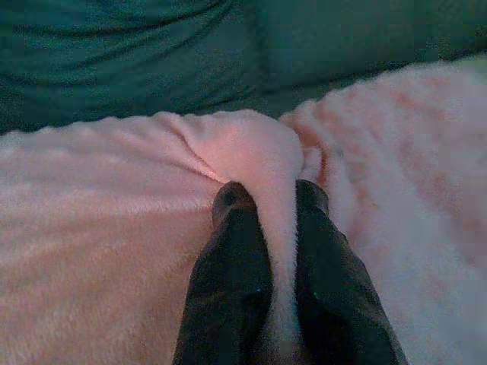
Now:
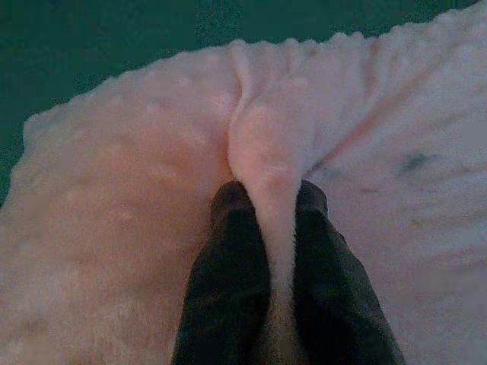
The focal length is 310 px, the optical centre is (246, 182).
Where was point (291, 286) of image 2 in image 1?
on the gripper
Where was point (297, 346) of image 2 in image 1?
on the gripper
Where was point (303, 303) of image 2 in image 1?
on the gripper
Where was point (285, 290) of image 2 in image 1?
moved
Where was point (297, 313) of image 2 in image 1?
on the gripper
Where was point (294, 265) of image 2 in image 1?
on the gripper
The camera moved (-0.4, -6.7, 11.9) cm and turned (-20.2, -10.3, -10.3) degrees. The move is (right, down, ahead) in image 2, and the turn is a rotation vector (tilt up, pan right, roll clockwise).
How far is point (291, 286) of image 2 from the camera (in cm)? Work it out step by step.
In image 1: it moves with the camera, so can't triangulate
Depth by eye ≈ 6.2 cm
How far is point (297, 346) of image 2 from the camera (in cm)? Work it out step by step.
In image 1: it moves with the camera, so can't triangulate
Depth by eye ≈ 6.0 cm
